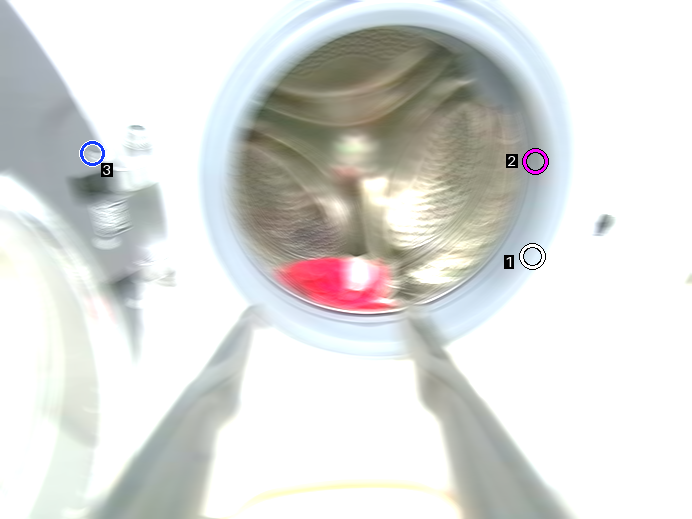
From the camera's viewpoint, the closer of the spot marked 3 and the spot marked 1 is the spot marked 3.
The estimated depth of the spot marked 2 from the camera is 30.0 centimetres.
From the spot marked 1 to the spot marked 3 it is 36.3 centimetres.
